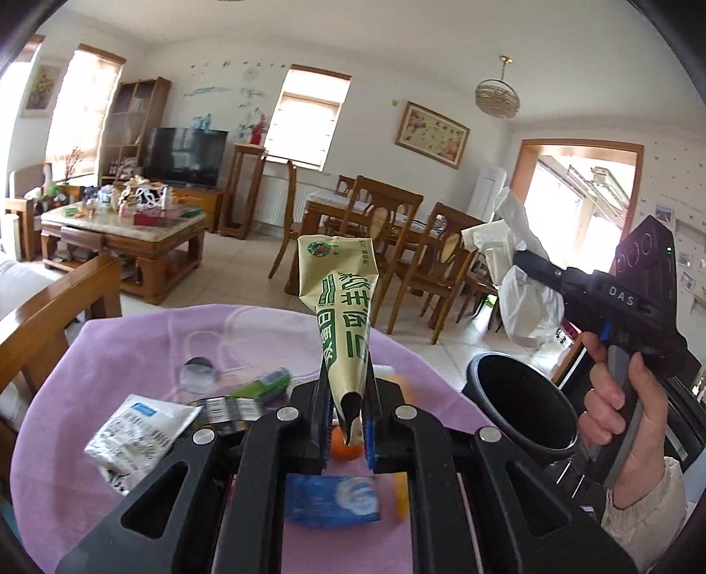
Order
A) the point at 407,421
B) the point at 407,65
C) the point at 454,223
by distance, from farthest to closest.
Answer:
the point at 407,65 → the point at 454,223 → the point at 407,421

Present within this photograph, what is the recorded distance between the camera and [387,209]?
5.549ft

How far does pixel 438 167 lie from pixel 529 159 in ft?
4.977

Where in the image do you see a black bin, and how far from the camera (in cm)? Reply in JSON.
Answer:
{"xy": [521, 405], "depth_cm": 50.4}

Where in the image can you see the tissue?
(521, 282)

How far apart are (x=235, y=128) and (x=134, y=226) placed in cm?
245.4

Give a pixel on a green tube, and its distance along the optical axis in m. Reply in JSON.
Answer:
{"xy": [264, 382], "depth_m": 0.276}

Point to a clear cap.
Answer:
(198, 373)

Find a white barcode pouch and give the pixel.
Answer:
(136, 436)

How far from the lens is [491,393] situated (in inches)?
21.30

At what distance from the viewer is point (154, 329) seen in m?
0.309

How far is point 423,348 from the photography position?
2.081 metres

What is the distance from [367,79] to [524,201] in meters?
2.882

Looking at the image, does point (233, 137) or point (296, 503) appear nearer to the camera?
point (296, 503)

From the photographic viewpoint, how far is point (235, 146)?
267.5 cm

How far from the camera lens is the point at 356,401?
0.088 m

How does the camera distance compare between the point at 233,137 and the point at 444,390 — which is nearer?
the point at 444,390

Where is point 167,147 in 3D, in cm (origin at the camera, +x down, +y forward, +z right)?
(-201.7, 270.0, -244.8)

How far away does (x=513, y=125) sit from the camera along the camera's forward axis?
311.6 cm

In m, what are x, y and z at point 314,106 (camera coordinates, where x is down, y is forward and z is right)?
(-2.567, 3.048, -0.445)

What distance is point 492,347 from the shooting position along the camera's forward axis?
2.484 m

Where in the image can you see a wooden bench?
(48, 309)

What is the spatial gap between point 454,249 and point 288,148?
2689 mm
